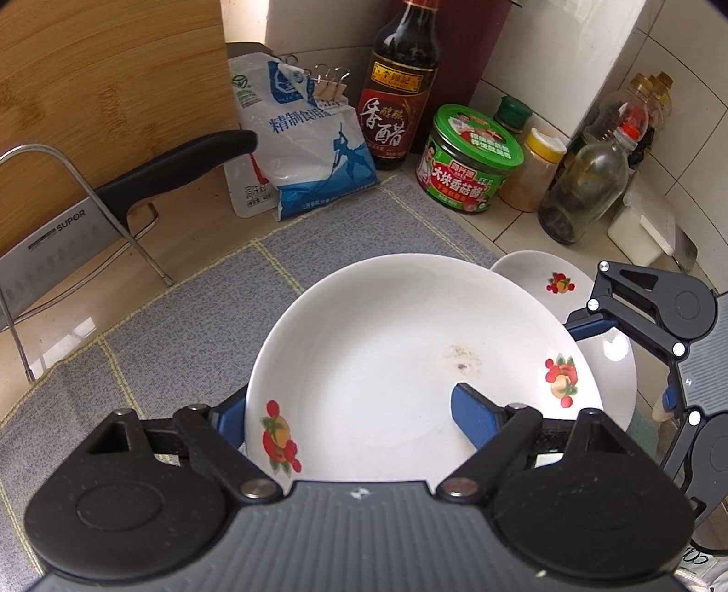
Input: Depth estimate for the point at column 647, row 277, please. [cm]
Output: 15.7 cm
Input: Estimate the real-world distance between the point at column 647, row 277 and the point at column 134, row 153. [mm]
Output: 337 mm
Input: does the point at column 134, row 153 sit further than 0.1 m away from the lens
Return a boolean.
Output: true
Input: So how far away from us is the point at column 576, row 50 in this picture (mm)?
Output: 263 mm
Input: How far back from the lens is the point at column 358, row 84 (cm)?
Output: 32.3 cm
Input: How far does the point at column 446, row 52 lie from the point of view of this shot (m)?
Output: 0.289 m
